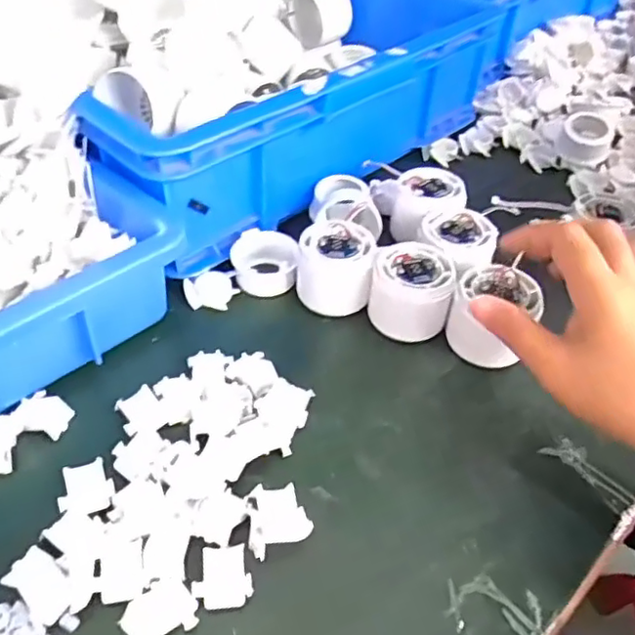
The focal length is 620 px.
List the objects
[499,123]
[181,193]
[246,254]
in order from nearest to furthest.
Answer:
[181,193] → [246,254] → [499,123]

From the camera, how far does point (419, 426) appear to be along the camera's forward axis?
40.1 cm

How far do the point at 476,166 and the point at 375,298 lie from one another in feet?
0.87

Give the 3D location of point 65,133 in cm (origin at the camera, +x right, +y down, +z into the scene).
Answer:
(-18.4, -13.5, 45.5)

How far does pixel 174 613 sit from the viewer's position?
1.014 ft

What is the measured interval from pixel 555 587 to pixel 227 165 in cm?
35.2

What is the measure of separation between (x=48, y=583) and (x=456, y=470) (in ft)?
0.77

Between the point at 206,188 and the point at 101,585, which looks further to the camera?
the point at 206,188

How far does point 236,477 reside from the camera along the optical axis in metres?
0.36

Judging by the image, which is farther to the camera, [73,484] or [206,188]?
[206,188]

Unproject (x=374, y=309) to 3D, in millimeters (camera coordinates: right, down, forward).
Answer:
(41, -6, 452)

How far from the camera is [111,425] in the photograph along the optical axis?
387 millimetres

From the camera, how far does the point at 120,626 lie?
30.6cm

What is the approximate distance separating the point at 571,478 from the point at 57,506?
11.92 inches

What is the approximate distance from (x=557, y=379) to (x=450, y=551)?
0.11 m

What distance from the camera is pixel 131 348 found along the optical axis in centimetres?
44.2

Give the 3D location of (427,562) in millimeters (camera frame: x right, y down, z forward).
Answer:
(60, 133, 338)

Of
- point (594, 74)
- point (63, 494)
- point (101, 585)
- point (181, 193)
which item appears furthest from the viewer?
point (594, 74)

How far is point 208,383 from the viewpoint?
41.1 centimetres

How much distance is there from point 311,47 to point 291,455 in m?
0.50

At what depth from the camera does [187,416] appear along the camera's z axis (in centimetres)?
39.2

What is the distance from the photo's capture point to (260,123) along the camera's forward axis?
1.483 feet
